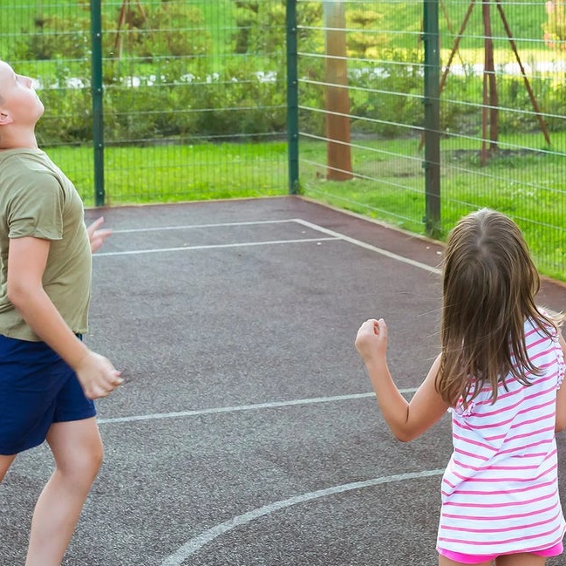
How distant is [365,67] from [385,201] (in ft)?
3.62

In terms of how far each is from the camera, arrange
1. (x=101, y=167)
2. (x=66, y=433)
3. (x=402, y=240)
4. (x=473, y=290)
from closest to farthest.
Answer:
(x=473, y=290)
(x=66, y=433)
(x=402, y=240)
(x=101, y=167)

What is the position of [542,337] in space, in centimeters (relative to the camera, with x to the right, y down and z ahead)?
(55, 12, 335)

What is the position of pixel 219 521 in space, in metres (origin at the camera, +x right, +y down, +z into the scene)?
(-0.21, 0.79, 5.31)

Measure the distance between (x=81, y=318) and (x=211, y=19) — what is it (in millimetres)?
9883

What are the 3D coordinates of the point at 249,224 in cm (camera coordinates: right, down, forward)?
(-25, -44, 1195)

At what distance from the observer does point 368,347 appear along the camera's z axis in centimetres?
332

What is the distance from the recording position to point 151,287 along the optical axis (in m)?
9.59

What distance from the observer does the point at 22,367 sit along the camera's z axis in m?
4.12

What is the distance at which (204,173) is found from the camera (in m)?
14.2

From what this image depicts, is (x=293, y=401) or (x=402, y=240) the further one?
(x=402, y=240)

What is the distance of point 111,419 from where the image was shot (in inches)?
264

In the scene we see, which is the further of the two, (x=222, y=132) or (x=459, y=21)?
(x=222, y=132)

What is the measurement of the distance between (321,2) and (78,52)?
248 cm

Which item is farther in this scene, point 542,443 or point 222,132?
point 222,132

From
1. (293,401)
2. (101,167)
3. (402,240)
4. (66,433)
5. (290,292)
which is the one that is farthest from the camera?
(101,167)

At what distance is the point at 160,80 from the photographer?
45.4 ft

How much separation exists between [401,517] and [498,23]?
5963 millimetres

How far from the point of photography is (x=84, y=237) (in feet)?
13.8

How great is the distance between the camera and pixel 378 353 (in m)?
3.33

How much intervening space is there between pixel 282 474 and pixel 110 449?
801 millimetres

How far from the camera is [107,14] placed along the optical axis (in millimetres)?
13734

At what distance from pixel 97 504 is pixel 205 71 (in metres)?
8.86
